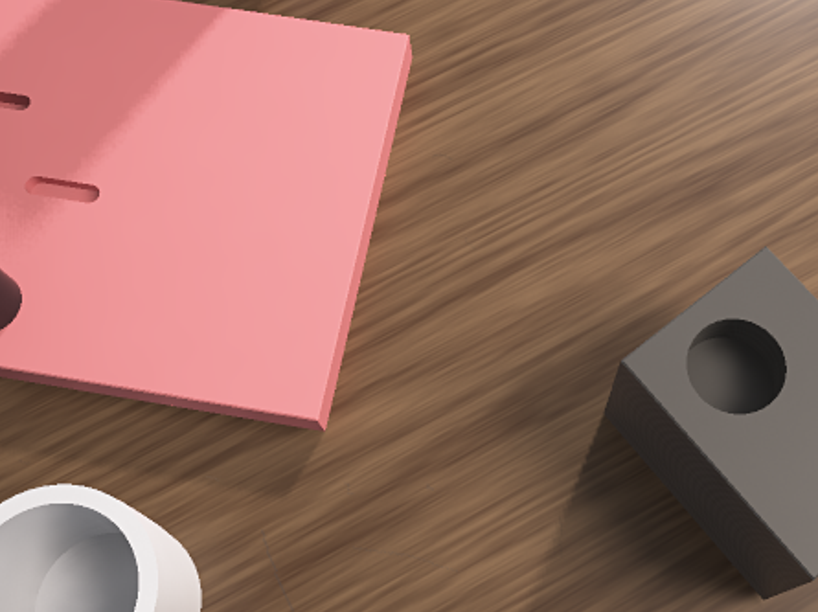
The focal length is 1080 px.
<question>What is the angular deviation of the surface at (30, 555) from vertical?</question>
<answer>3 deg</answer>
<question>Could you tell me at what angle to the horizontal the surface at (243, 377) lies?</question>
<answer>0 deg</answer>
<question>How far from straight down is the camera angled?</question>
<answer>21 deg</answer>
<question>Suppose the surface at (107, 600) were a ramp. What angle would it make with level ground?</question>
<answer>0 deg</answer>
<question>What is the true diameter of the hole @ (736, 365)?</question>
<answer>1 inch</answer>
